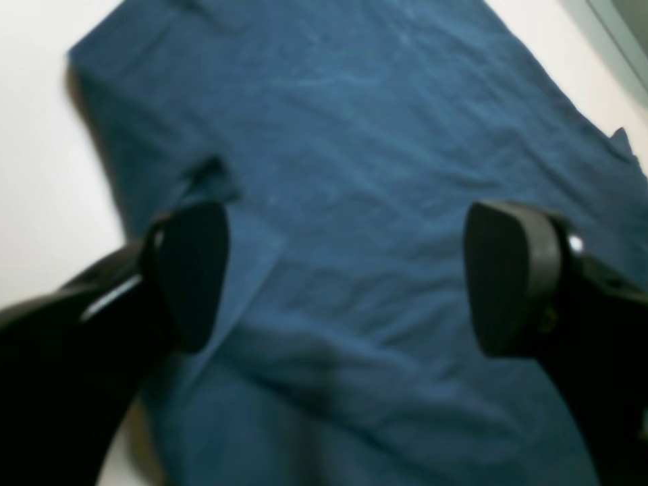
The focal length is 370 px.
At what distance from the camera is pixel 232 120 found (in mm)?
204

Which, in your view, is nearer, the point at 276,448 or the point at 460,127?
the point at 276,448

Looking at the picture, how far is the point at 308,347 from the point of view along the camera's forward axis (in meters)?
0.20

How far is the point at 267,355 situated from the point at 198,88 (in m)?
0.14

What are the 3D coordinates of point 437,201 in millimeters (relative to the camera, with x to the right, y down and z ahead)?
(84, -30, 264)

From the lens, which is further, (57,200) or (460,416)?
(460,416)

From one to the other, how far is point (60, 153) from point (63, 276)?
5.4 cm

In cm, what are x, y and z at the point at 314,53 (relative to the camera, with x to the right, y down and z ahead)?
(-0.6, -12.0, 23.4)

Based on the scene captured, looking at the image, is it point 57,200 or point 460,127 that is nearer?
point 57,200

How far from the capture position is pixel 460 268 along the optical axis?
26.3cm

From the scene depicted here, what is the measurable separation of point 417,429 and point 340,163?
0.17m

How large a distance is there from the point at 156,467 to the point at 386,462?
12.3cm

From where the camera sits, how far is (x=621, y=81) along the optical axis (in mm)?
465

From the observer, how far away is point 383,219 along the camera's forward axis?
23.9cm

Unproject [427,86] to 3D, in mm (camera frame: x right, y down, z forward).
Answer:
(79, -120, 276)

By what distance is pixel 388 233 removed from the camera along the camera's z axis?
0.24 meters

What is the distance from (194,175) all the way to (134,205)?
0.03 meters

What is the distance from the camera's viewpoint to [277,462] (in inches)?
7.26

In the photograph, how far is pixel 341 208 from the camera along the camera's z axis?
226 mm

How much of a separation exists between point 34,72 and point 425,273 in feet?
0.77

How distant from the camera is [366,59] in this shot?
0.25 m
